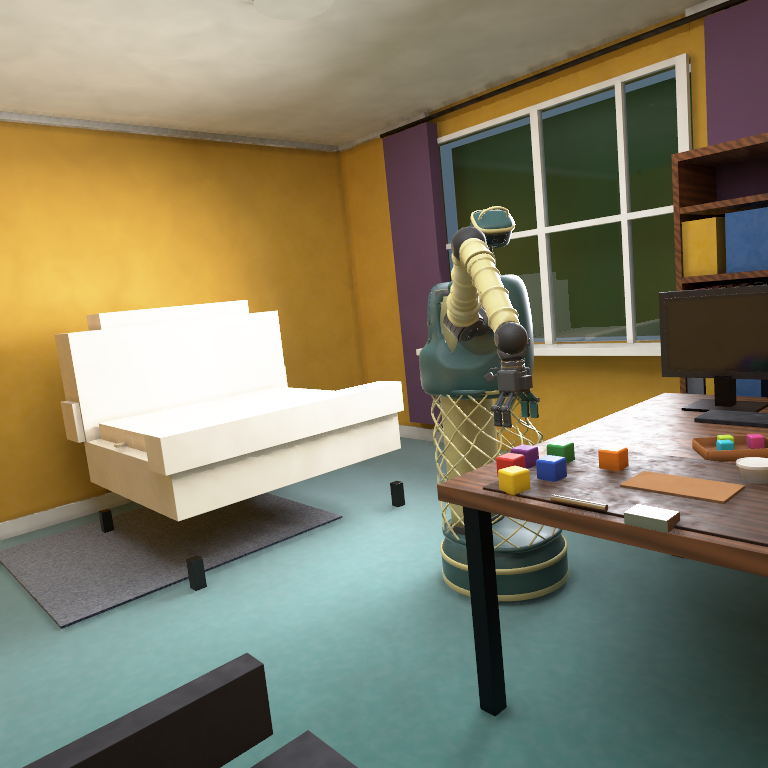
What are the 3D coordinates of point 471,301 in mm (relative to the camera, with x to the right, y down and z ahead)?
(319, -300, 2298)

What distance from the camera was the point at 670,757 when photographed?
1.71 metres

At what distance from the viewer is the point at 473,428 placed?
9.191ft

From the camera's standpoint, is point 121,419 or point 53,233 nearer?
point 121,419

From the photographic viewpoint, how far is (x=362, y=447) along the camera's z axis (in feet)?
12.24

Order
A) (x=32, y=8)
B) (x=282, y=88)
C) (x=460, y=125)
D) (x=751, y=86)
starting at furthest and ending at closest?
1. (x=460, y=125)
2. (x=282, y=88)
3. (x=751, y=86)
4. (x=32, y=8)

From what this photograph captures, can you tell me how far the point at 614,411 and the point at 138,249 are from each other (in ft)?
11.74

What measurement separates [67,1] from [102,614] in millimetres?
2715

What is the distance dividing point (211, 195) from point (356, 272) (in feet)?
5.00

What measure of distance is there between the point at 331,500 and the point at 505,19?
9.911 ft

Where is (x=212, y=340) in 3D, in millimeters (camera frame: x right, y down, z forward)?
(-1184, -300, 4359)

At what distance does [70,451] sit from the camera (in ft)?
14.36

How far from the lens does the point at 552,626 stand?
2415 mm

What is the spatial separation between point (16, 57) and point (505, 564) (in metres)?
3.44

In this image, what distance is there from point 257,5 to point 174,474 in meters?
2.16

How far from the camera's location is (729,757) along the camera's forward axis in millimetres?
1692

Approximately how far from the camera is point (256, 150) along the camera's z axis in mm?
5268

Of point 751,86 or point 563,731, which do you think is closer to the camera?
point 563,731

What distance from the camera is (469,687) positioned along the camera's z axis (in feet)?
6.89

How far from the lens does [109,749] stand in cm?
81.1

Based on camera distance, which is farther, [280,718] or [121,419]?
[121,419]

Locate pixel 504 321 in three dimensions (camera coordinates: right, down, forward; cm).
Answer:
(32.4, -16.8, 169.8)

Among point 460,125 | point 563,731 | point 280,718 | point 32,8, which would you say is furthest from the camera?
point 460,125
